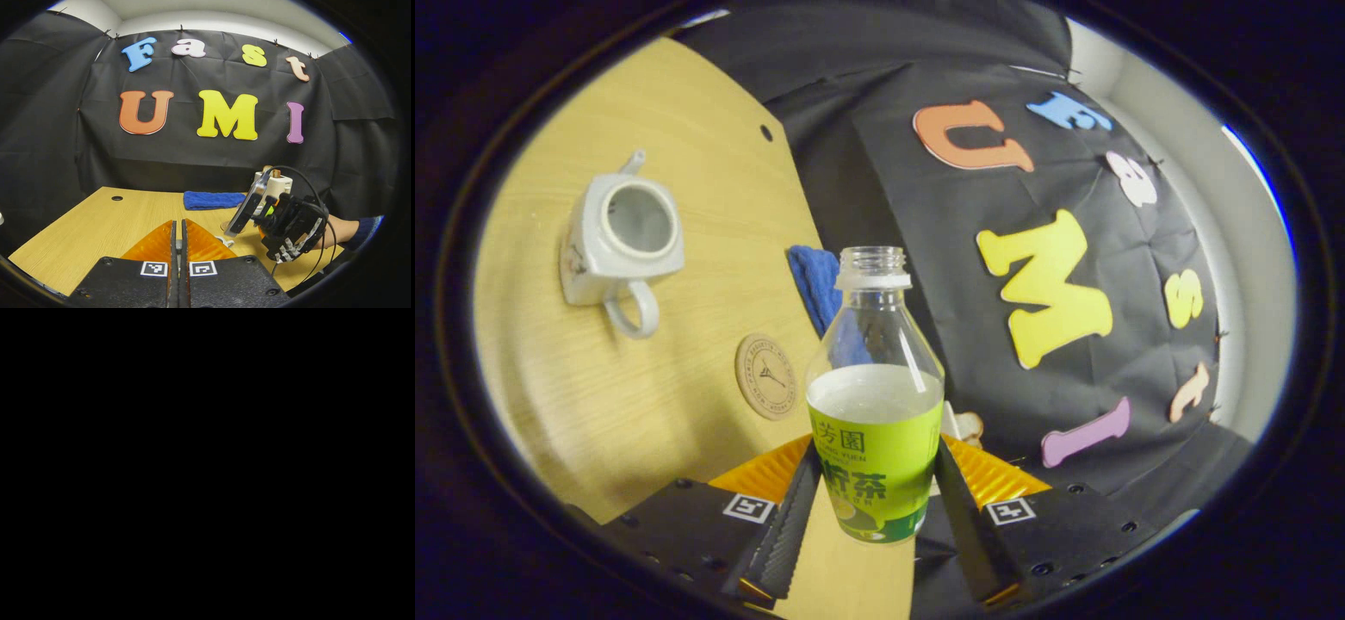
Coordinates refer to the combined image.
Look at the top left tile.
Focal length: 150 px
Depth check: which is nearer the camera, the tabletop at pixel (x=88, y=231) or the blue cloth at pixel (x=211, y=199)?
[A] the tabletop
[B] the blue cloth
[A]
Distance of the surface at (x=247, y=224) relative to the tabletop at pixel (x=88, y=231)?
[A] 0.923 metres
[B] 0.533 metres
[B]
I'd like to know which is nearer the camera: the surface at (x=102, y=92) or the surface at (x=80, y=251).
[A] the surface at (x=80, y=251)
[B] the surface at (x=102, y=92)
[A]
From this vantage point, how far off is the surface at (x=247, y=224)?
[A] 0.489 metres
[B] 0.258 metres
[A]
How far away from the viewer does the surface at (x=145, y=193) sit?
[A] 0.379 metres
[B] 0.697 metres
[B]
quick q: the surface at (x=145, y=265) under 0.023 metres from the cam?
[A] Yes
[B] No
[B]
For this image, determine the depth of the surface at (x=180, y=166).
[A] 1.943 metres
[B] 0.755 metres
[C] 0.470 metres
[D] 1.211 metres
[B]
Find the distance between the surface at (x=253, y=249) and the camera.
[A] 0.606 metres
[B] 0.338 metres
[B]
